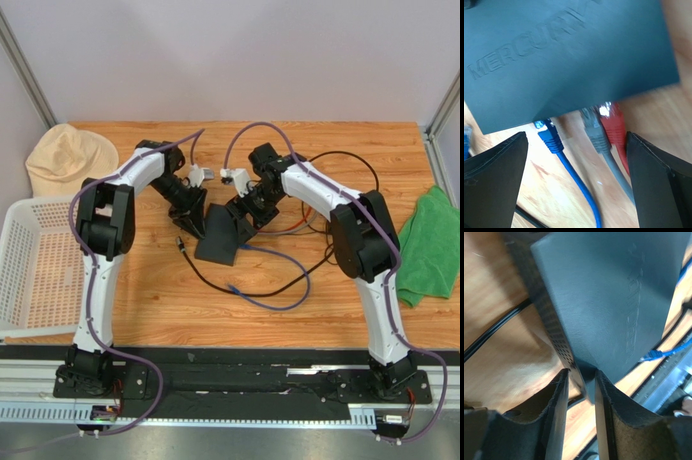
Check whether the switch at (605, 294) sits less than 34 mm away from the jaw tips. Nope
